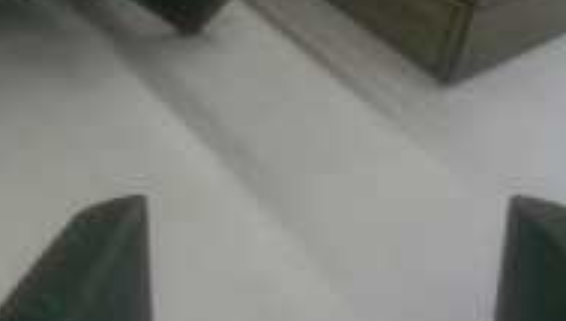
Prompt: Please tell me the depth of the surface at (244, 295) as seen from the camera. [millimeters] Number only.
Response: 197

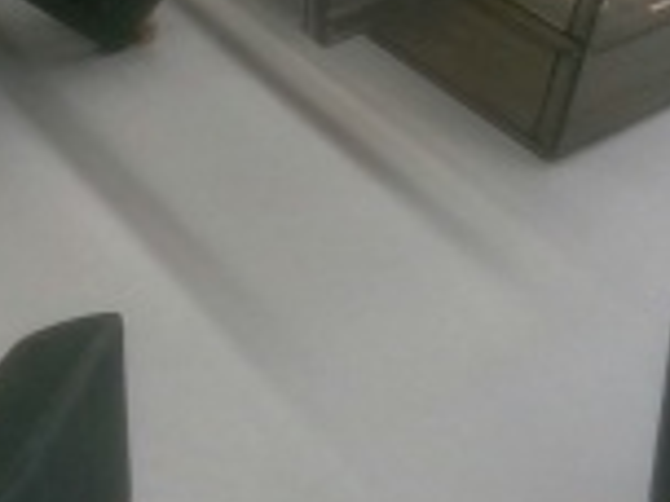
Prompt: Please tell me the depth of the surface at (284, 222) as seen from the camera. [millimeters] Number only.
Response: 257

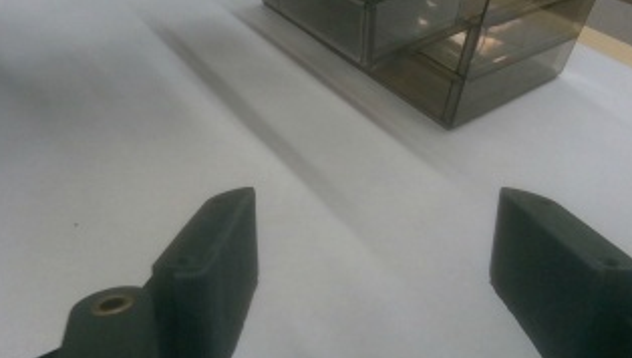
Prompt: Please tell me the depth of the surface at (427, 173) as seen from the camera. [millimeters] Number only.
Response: 251

